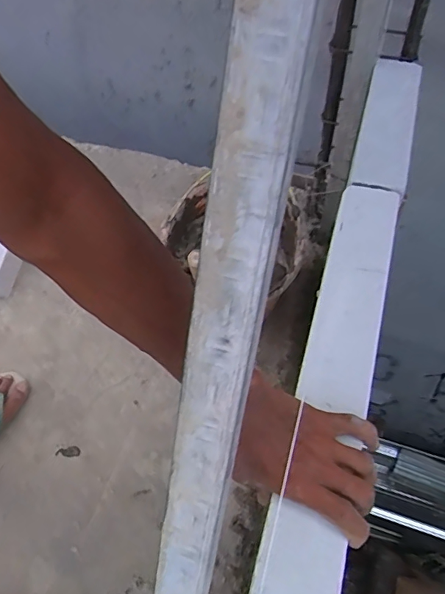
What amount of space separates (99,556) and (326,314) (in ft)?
1.953

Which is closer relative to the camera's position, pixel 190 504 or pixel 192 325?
pixel 192 325

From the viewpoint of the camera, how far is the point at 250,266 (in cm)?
22.7

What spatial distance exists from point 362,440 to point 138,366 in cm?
61.5

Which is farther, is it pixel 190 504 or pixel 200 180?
pixel 200 180

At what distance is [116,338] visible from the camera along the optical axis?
1027 millimetres

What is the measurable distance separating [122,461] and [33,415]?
208 mm

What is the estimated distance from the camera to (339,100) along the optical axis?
89.4cm

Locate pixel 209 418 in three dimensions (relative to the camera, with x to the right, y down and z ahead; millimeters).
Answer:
(-7, 67, 262)

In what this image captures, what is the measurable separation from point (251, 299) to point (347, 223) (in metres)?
0.411

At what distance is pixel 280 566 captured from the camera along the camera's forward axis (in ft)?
1.337

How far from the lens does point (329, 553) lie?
1.339 feet

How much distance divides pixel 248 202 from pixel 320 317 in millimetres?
343

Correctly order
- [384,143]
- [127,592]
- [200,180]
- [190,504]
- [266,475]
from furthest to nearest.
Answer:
[200,180], [127,592], [384,143], [266,475], [190,504]

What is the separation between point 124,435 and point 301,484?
56.6 cm

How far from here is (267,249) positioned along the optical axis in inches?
8.72

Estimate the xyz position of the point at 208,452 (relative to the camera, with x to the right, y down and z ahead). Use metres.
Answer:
(-0.008, 0.088, 0.269)

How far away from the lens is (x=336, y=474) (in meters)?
0.420

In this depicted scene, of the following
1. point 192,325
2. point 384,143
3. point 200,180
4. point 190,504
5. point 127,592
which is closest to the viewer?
point 192,325

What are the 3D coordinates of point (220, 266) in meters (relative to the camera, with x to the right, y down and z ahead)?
(-0.001, -0.015, 0.231)

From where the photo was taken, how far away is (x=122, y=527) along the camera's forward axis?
0.828 m

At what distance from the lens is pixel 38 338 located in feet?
3.405

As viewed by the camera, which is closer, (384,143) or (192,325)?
(192,325)
